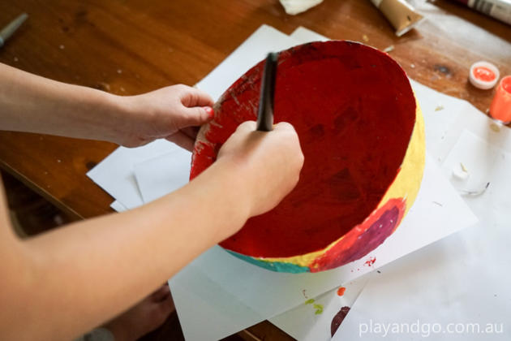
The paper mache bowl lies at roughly 0.74 meters from the camera.
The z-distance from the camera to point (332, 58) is 0.68 meters.
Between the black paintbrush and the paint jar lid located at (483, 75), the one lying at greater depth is the paint jar lid.
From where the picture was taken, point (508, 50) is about 0.80 meters away.
